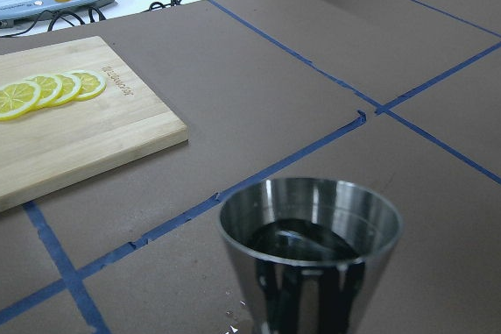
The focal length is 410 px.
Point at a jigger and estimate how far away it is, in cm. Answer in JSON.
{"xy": [312, 241], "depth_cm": 13.2}
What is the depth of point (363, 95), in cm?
54.7
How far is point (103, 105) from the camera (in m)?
0.439
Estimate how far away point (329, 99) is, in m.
0.532
